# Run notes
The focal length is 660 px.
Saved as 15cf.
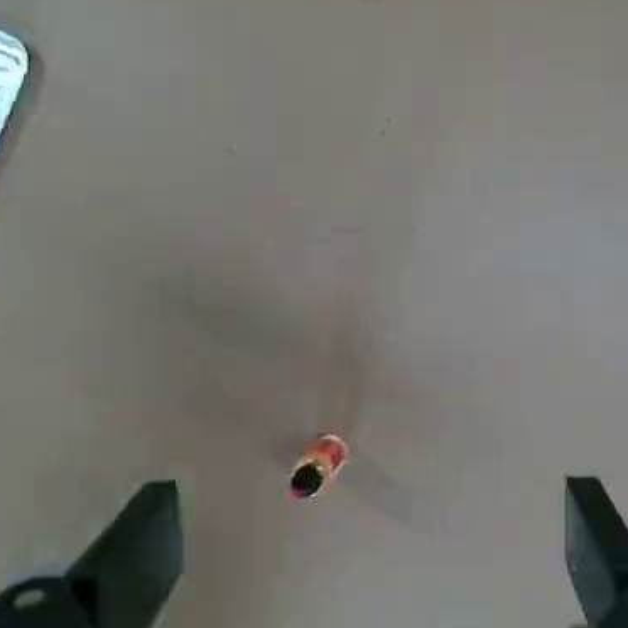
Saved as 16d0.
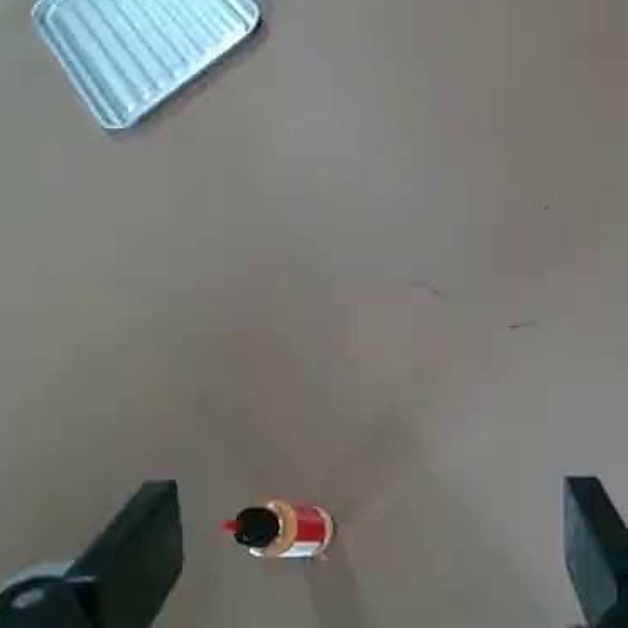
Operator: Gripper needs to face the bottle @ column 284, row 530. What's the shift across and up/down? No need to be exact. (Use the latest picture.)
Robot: left by 3 inches, down by 5 inches
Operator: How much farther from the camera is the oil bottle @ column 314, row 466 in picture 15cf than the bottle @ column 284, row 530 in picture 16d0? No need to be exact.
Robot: 5 inches
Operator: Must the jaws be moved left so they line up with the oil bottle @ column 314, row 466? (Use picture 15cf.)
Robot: yes
